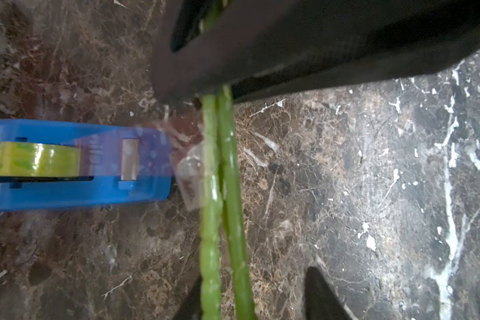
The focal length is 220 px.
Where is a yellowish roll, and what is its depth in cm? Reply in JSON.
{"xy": [12, 160], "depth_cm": 12.5}
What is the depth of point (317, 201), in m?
0.184
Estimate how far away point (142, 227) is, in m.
0.179
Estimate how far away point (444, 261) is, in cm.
17.9
